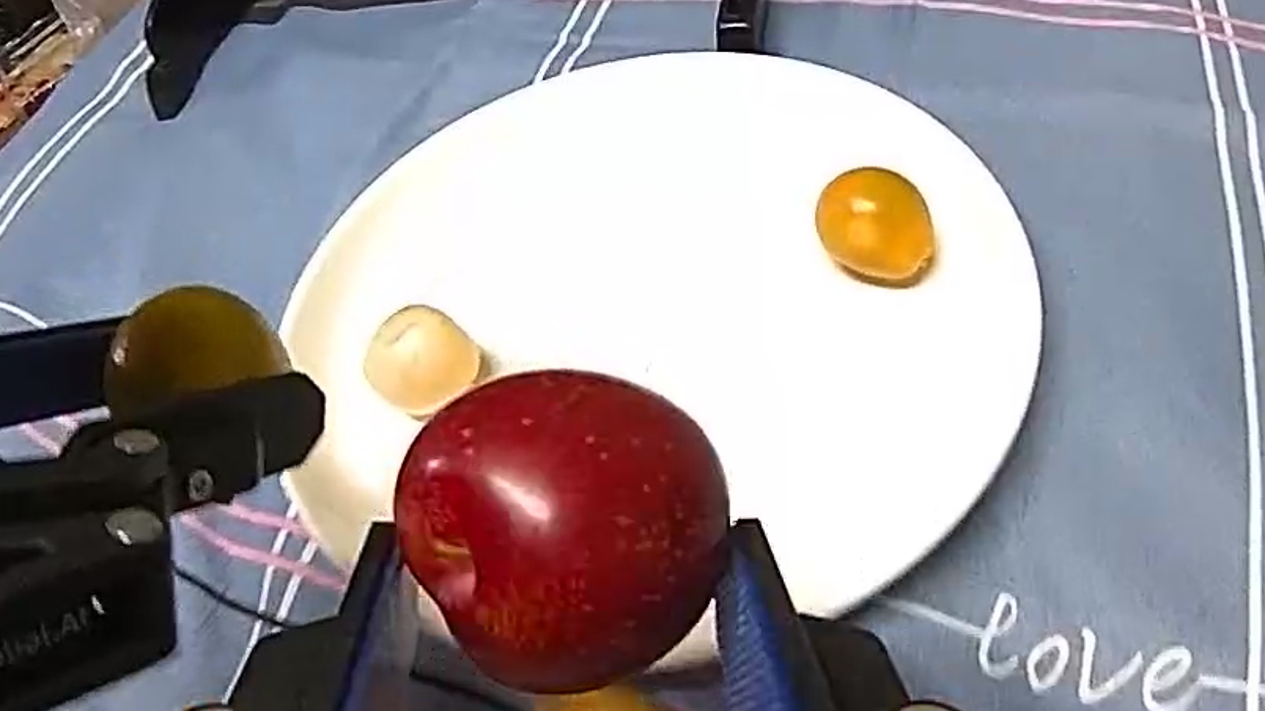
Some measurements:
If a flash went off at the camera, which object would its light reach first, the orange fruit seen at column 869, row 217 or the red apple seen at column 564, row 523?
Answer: the red apple
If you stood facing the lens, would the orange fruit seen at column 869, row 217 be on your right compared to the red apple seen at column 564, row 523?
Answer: no
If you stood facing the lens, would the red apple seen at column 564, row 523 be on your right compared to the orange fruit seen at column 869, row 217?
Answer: yes
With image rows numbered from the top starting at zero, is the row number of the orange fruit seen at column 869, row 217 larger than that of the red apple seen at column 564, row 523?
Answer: no
